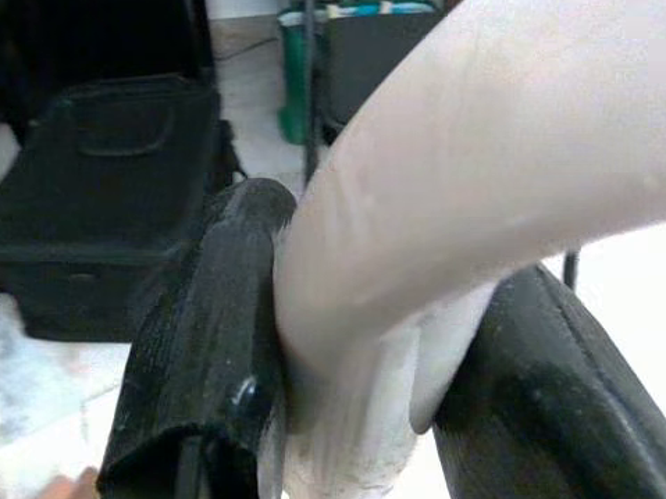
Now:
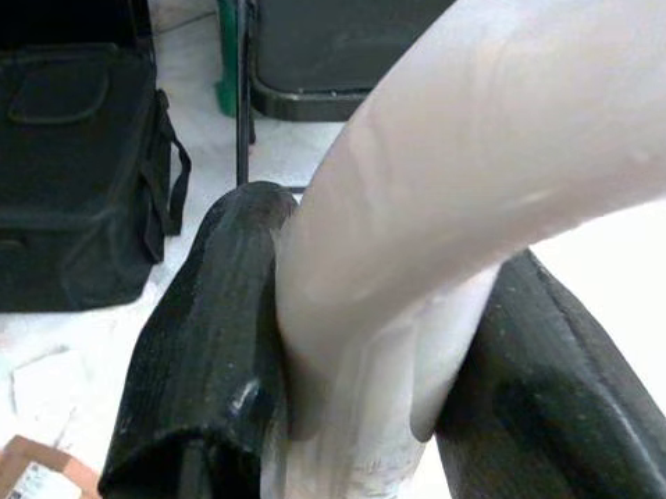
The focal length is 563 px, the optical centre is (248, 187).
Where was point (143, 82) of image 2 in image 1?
[209, 113]
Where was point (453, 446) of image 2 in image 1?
on the gripper
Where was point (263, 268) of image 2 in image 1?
on the gripper
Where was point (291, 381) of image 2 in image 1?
on the gripper
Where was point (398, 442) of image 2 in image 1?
on the gripper
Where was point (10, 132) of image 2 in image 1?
[82, 166]
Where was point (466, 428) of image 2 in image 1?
on the gripper
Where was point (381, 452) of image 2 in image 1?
on the gripper
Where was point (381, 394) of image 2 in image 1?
on the gripper
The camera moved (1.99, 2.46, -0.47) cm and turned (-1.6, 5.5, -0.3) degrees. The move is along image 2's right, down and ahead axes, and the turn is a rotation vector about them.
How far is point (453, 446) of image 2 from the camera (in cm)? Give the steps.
In image 1: it moves with the camera, so can't triangulate
Depth ≈ 6.8 cm
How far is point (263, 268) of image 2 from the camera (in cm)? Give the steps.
In image 1: it moves with the camera, so can't triangulate
Depth ≈ 6.5 cm
